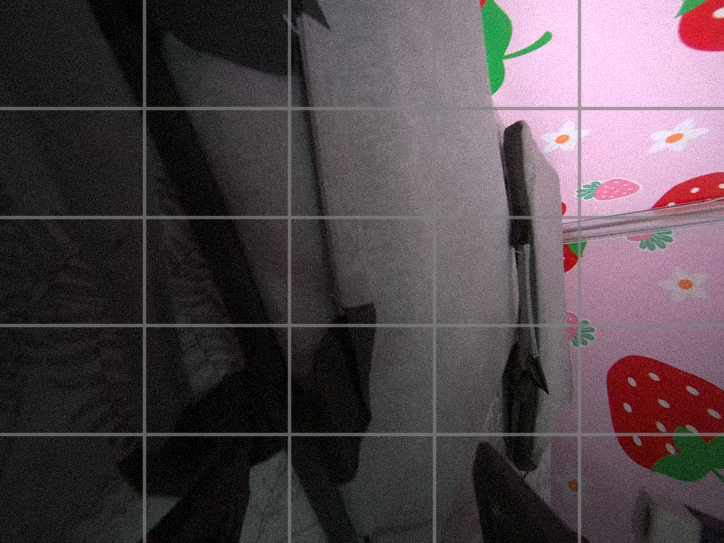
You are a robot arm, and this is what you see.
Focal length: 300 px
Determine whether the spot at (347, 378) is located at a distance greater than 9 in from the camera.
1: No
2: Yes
1
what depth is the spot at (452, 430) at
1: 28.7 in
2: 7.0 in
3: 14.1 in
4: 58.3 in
2
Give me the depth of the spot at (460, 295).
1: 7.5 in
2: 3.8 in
1
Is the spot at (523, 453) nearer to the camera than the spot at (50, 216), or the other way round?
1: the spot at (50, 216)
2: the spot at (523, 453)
1
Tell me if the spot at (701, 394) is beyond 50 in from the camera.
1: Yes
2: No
2
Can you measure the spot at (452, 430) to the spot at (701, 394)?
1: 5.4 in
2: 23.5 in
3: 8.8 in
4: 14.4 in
2
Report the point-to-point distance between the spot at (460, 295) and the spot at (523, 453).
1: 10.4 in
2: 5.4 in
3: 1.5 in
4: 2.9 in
1
